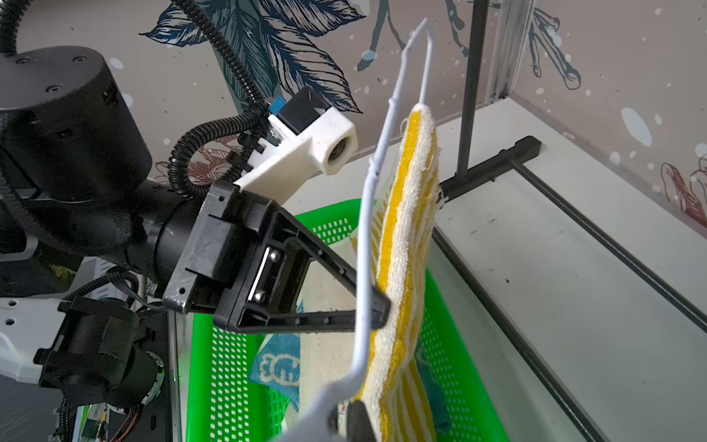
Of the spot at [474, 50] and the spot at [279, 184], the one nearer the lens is the spot at [279, 184].
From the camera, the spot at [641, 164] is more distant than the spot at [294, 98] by 0.343 m.
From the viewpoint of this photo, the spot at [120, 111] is 0.167 m away.
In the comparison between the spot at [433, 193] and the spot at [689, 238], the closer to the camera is the spot at [433, 193].
